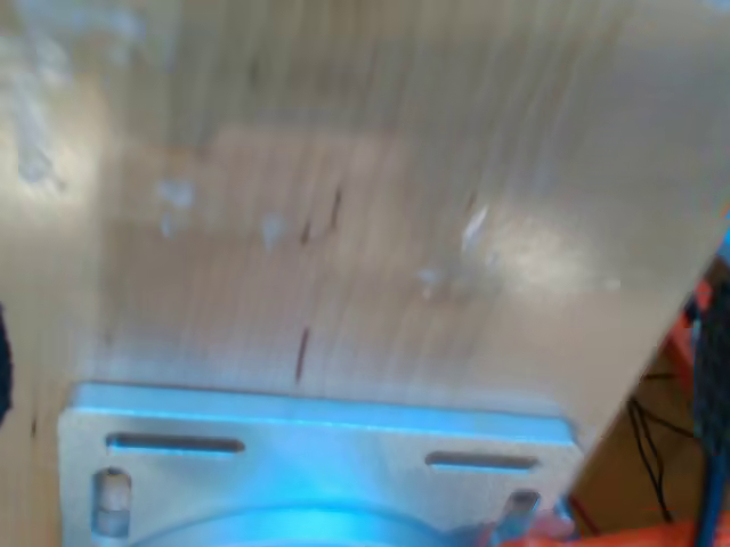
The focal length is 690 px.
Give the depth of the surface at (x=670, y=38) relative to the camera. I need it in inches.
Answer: 5.6 inches
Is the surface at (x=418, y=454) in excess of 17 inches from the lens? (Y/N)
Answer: N
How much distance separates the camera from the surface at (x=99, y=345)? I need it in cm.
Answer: 16.8 centimeters
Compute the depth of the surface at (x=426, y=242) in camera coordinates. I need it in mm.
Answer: 163 millimeters
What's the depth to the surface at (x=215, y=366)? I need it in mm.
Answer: 176 millimeters
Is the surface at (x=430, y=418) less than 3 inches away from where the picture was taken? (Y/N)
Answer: N
